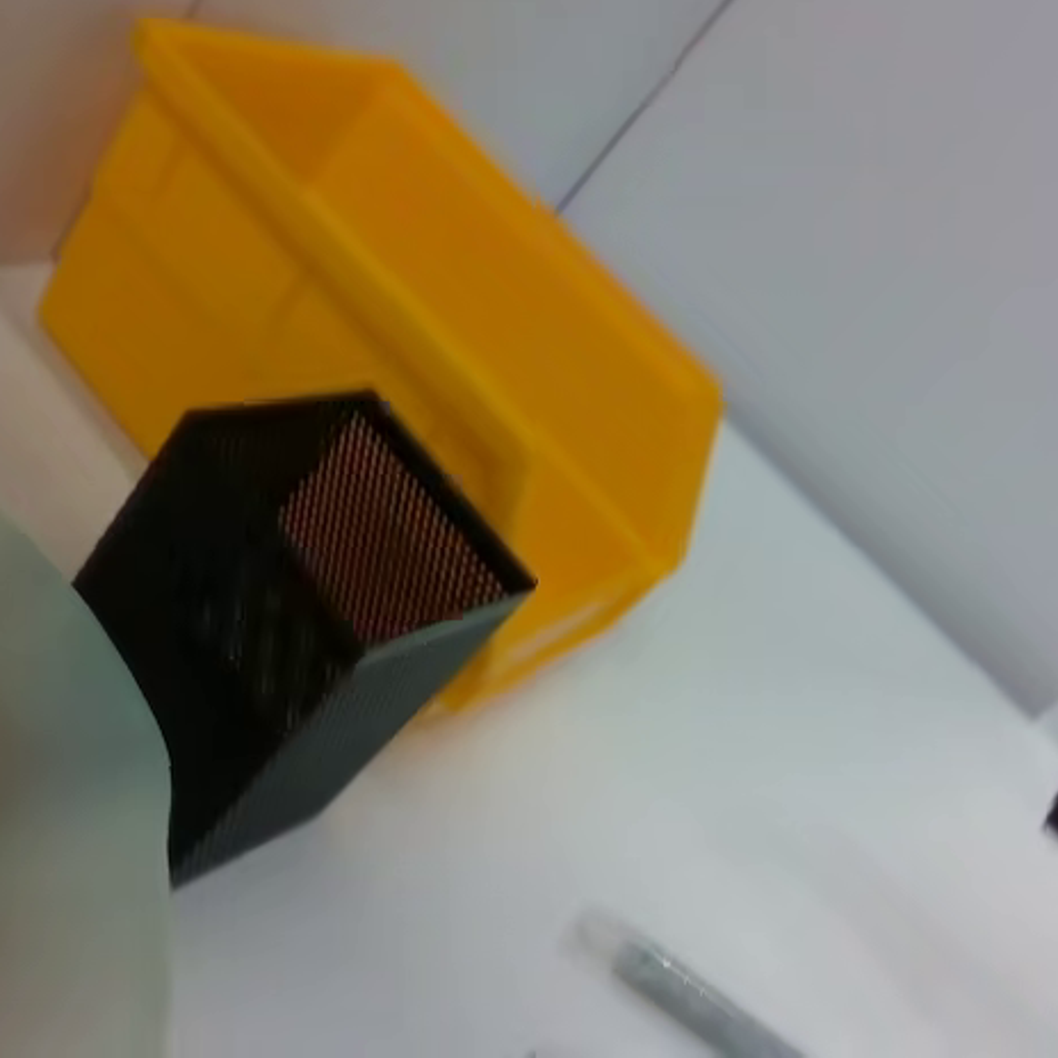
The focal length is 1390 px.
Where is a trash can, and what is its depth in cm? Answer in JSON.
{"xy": [413, 238], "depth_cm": 52.8}
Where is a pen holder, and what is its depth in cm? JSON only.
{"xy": [299, 612], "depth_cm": 30.3}
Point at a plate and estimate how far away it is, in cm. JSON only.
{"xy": [49, 717], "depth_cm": 32.0}
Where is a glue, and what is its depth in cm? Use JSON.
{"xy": [687, 1004], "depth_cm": 43.1}
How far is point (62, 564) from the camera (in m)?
0.417
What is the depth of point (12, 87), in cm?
44.0
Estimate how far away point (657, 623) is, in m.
0.589
